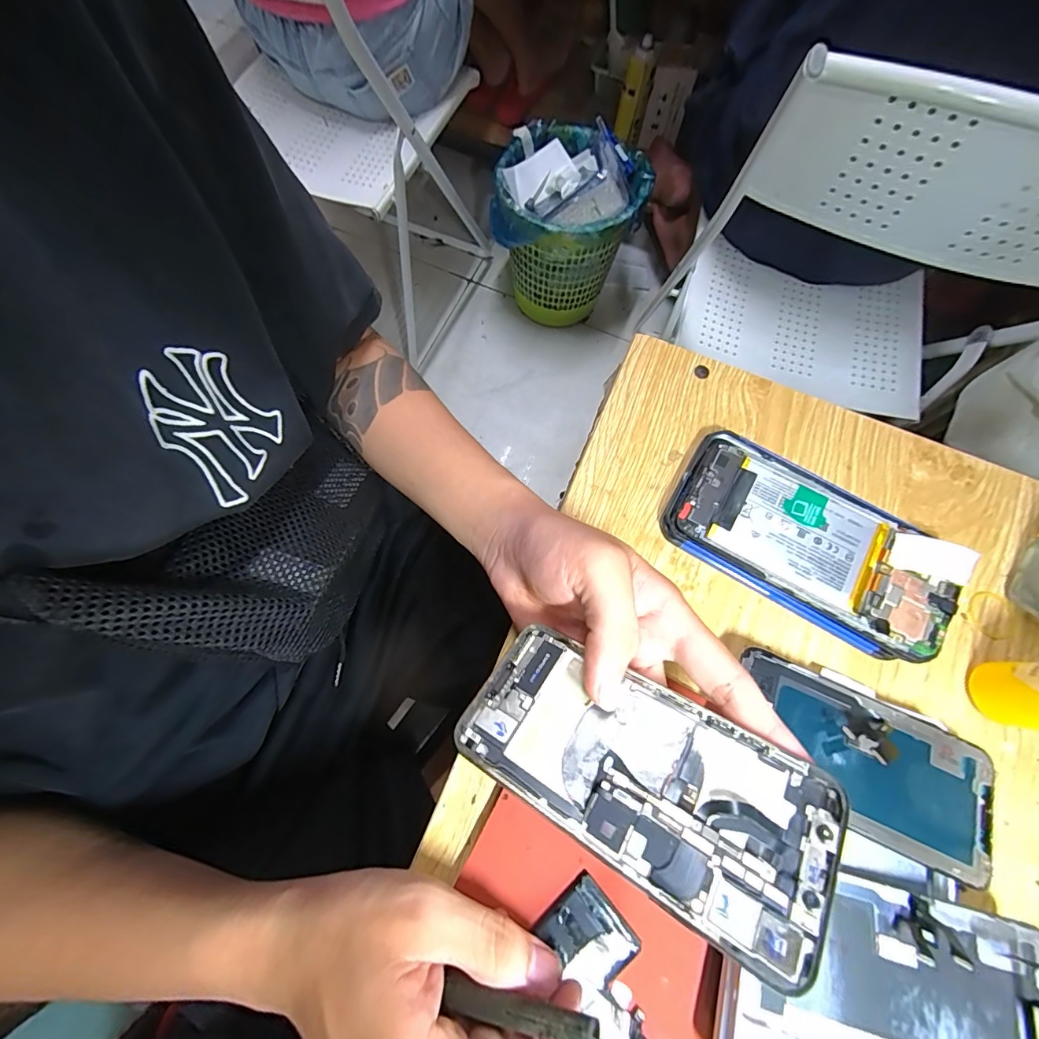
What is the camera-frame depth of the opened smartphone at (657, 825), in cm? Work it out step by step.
Edge pixels: (496, 667), (831, 909)
Physical size across the line of sight ≈ 16.7 cm
Size in pixels = √((831 − 496)² + (909 − 667)²) = 413 px
Focal length ≈ 460 px
Depth = focal length × physical size / size in pixels = 460 × 16.7 / 413 = 18.6 cm
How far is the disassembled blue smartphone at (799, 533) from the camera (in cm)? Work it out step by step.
Edge pixels: (676, 483), (952, 618)
Physical size across the line of sight ≈ 19.1 cm
Size in pixels = √((952 − 676)² + (618 − 483)²) = 307 px
Depth = focal length × physical size / size in pixels = 460 × 19.1 / 307 = 28.6 cm
